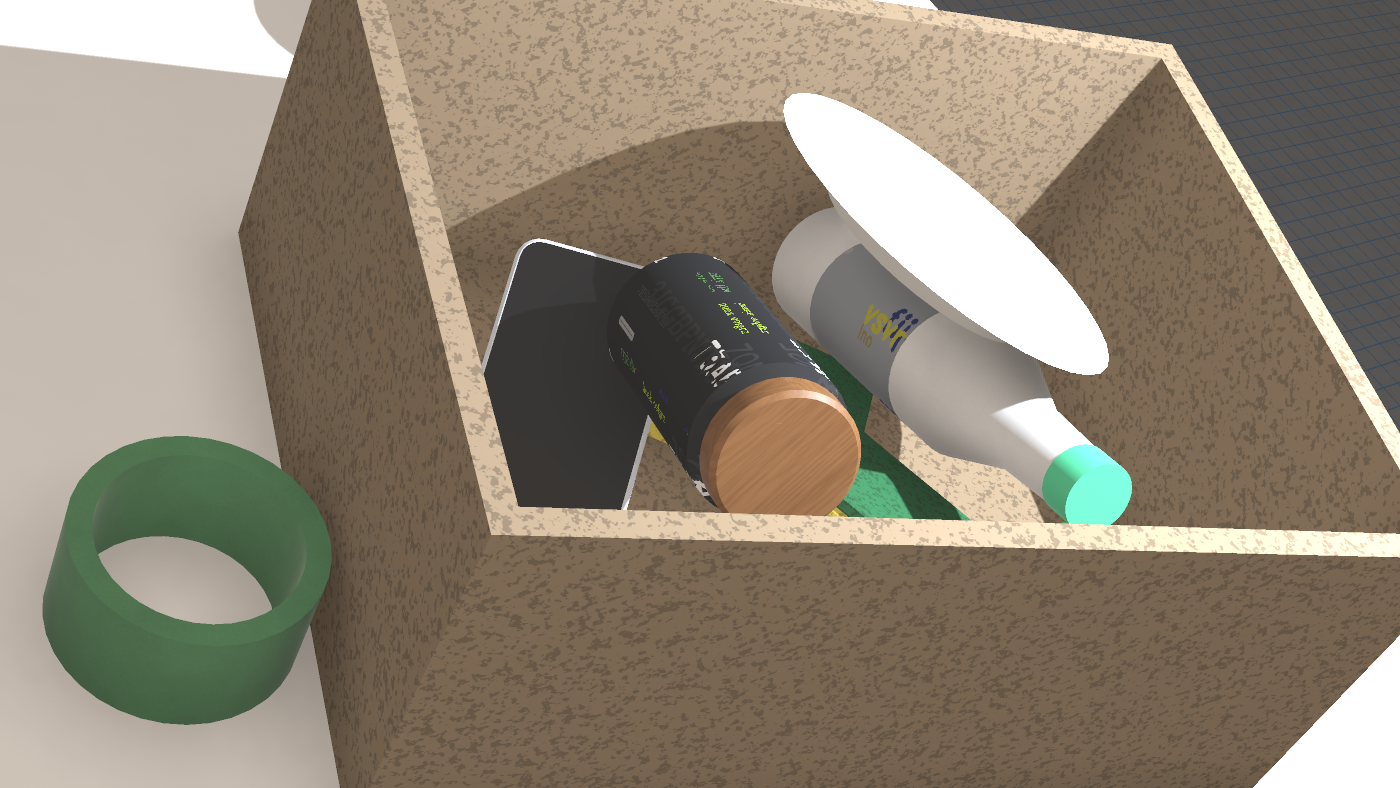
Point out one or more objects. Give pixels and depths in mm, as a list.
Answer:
- bottle (941, 373): 916 mm

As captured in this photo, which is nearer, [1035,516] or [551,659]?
[551,659]

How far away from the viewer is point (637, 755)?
31.60 inches

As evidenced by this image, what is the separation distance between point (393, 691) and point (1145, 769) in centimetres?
33.5

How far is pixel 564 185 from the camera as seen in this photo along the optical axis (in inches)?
38.87

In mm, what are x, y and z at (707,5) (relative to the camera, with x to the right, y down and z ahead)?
(3, -161, 928)

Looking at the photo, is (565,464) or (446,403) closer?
(446,403)

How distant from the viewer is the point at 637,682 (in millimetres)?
765

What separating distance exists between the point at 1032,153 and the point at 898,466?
19.4 centimetres

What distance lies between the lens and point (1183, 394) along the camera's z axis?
3.275 feet

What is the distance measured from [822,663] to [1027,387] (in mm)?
176

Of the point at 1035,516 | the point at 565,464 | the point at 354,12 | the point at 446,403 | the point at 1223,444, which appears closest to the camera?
the point at 446,403

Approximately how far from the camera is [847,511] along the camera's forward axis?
889 mm

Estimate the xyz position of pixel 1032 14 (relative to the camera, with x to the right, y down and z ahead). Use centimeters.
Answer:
(45.8, -52.3, 307.7)

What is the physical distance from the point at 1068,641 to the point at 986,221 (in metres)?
0.238

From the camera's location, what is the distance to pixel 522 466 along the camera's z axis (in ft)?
2.907

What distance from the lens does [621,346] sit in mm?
861

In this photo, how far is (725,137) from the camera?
99.1 cm
